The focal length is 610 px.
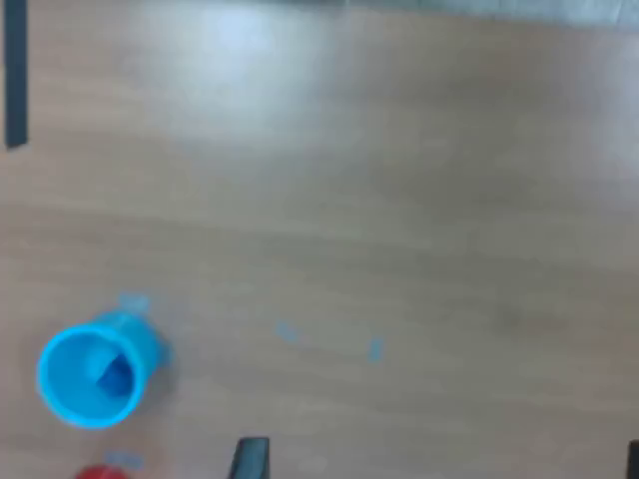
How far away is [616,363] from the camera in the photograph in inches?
23.91

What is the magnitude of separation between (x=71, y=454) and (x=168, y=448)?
0.355 feet

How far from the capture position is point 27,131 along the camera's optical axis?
1.964 ft

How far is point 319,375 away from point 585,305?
272mm

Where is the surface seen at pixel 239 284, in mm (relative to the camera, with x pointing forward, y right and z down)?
(617, -80, 44)

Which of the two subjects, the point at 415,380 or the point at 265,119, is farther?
the point at 415,380

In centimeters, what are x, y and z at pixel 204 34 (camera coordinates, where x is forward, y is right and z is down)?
(56.7, -10.5, -19.1)

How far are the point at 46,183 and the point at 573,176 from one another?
507 millimetres

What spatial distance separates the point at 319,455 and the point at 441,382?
153mm

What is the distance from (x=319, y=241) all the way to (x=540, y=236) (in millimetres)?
211

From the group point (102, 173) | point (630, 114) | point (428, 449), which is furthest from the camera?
point (428, 449)

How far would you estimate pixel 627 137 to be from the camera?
1.838 ft

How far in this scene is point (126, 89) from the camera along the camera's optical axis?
58.3 cm

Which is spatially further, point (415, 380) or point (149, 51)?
point (415, 380)

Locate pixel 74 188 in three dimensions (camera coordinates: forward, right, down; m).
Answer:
(0.608, -0.241, -0.053)

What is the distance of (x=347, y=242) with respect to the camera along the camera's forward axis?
60.0 centimetres

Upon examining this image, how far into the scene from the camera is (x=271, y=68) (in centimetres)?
57.0

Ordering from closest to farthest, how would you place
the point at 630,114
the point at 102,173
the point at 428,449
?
the point at 630,114 < the point at 102,173 < the point at 428,449

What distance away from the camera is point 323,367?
630 millimetres

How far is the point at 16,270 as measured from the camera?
0.631m

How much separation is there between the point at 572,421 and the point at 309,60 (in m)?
0.443

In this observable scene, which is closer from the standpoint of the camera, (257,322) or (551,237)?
(551,237)

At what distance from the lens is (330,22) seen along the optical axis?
1.829ft
